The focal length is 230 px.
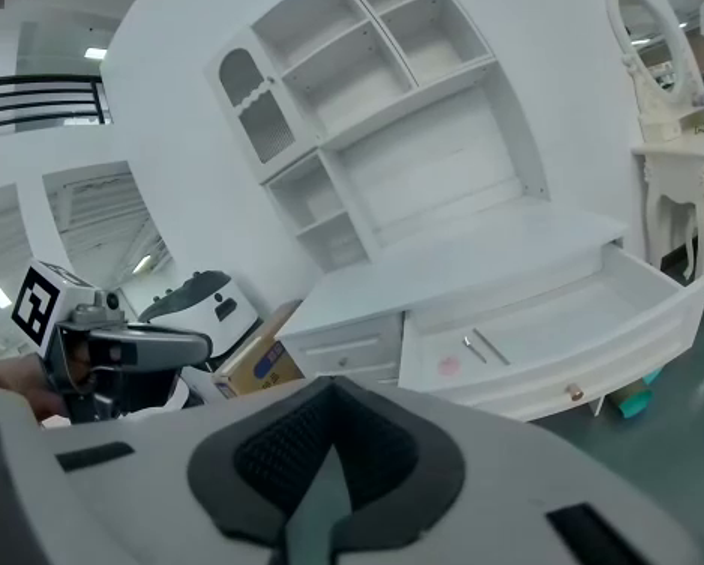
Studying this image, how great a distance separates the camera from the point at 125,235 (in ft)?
9.49

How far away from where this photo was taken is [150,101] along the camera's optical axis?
3.291ft

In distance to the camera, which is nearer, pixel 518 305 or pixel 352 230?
pixel 518 305

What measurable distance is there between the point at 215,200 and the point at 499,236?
1504mm

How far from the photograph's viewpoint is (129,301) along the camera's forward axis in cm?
475.9

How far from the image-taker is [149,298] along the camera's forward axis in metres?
4.90

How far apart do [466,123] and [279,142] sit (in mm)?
773

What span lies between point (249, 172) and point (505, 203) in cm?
128.0

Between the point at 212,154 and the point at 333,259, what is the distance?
1.00 m

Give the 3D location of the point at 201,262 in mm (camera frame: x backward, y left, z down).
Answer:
(-1505, 1137, -141)

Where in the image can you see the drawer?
[571, 331]

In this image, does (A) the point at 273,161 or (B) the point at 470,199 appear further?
(B) the point at 470,199

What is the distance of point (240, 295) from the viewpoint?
51.17 inches

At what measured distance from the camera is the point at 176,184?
126.0cm

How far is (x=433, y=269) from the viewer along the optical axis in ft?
2.08

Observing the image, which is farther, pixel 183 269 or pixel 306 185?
pixel 183 269

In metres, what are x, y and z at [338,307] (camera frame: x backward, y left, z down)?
(-0.693, 0.041, 0.077)

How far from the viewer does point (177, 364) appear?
15.6 centimetres
